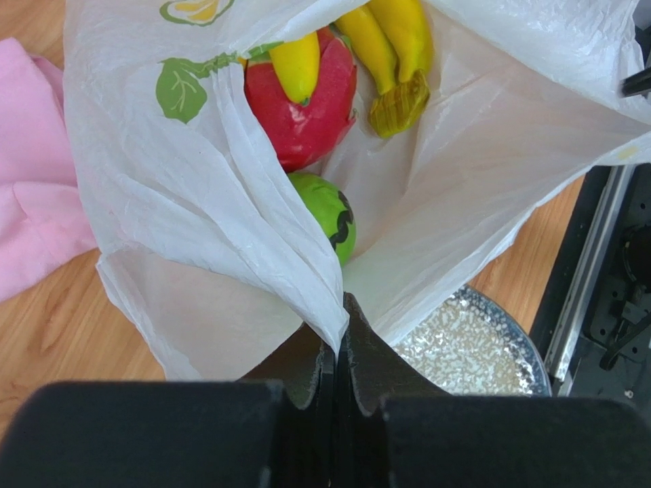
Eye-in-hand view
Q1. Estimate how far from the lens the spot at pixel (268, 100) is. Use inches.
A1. It's roughly 11.1 inches from the lens.

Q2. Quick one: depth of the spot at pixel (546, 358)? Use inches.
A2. 16.1 inches.

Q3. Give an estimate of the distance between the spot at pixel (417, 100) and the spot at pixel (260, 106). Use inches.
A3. 5.1 inches

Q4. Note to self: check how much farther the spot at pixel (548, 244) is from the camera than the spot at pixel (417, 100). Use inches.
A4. 3.1 inches farther.

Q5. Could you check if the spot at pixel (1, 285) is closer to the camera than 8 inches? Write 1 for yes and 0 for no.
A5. 0

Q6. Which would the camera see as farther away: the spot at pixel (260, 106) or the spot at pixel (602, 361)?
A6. The farther one is the spot at pixel (602, 361).

